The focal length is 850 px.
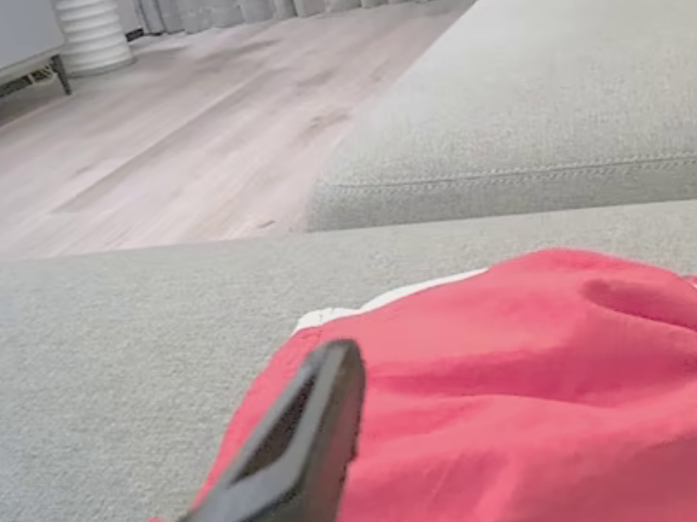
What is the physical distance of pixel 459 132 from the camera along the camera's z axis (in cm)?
72.1

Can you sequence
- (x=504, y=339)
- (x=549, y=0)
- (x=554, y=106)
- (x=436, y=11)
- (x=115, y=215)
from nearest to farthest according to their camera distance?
(x=504, y=339)
(x=554, y=106)
(x=549, y=0)
(x=115, y=215)
(x=436, y=11)

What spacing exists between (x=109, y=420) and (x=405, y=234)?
0.636ft

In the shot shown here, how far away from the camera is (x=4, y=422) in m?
0.38

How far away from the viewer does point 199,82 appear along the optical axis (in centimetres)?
302.5

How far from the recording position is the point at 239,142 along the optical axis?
2.23 meters

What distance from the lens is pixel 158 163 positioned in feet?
7.30

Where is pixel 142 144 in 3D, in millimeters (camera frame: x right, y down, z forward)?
(-531, -308, 2421)

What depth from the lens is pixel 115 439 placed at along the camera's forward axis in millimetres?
341

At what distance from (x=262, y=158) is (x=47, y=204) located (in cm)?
48.3

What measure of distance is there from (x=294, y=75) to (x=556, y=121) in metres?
2.24

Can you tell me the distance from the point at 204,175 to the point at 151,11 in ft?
8.11

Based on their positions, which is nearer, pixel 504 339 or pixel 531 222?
pixel 504 339

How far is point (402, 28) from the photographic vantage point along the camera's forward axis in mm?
3266

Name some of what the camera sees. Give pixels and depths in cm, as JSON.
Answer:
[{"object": "folded garment", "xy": [537, 505], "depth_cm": 17.5}]

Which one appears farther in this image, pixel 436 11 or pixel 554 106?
pixel 436 11

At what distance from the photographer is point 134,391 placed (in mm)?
372

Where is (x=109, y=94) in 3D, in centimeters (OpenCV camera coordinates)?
(-79.4, -56.7, 313.9)
